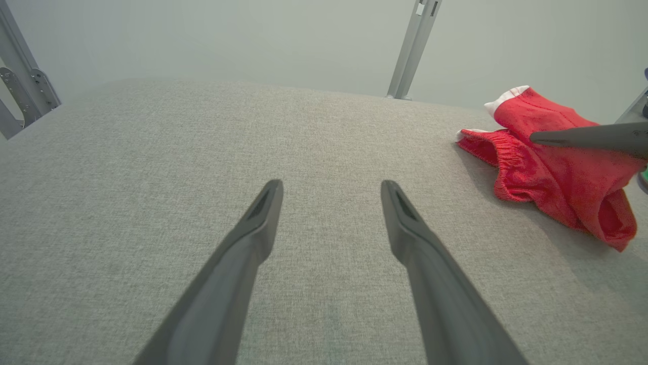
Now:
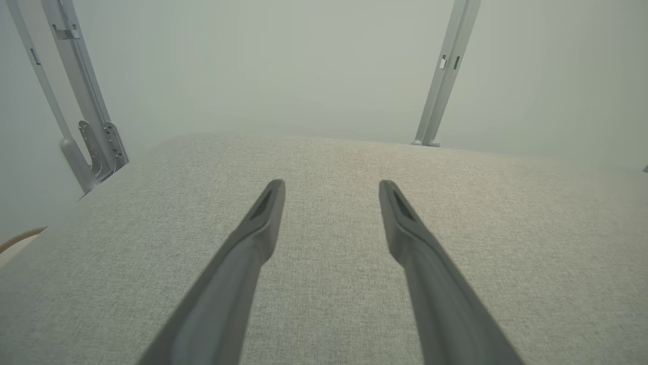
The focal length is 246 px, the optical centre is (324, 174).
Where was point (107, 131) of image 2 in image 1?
[36, 79]
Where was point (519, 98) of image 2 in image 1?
[494, 52]
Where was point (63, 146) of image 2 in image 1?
out of view
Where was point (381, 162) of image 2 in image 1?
[345, 113]
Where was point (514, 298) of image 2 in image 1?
[470, 255]
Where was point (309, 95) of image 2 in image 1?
[272, 39]
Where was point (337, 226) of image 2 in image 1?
[287, 182]
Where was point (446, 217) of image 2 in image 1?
[408, 171]
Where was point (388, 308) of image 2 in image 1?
[335, 270]
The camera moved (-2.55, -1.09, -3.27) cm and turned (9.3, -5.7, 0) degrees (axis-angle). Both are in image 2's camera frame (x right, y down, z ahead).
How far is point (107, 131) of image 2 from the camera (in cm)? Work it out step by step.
Same point in image 1: (36, 79)
Lens distortion: too large to triangulate
Depth by eye ≈ 75.2 cm
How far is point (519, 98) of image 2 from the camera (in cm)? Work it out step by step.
Same point in image 1: (494, 52)
Lens distortion: small
Corrected for the turn = (494, 52) rotated by (-9.3, 5.7, 0) degrees = (520, 91)
Parallax in y = 91 - 98 = -7 px, too small to triangulate
Depth by eye ≈ 74.3 cm
